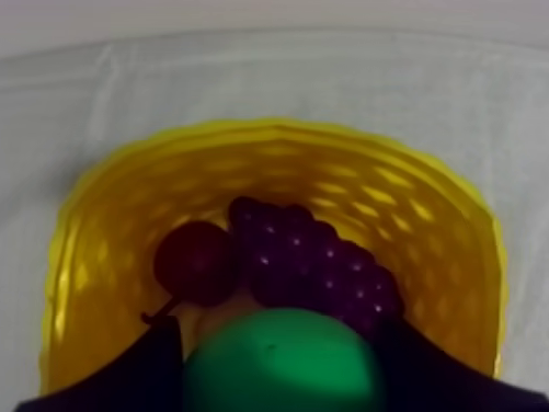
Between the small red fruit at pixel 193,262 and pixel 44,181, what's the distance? 16.4 centimetres
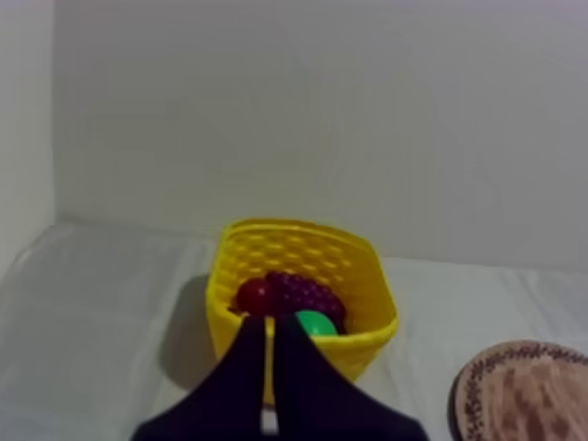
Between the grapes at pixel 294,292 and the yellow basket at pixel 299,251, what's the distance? 6.5 centimetres
